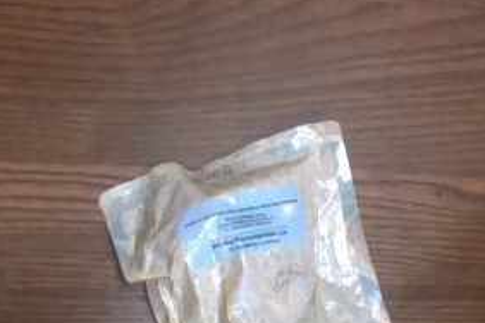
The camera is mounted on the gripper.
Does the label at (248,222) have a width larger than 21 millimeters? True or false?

True.

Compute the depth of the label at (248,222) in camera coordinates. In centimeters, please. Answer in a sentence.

The label at (248,222) appears at a camera distance of 30.7 centimeters.

